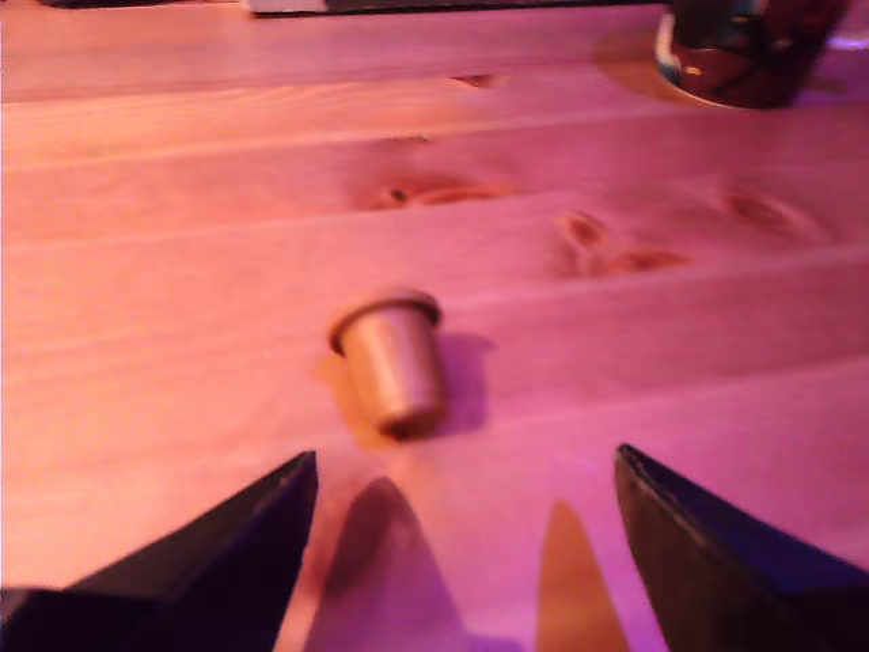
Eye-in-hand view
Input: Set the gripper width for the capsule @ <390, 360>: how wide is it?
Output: 0.023 m
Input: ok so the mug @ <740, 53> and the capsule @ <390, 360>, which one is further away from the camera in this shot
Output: the mug
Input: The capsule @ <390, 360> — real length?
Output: 0.038 m
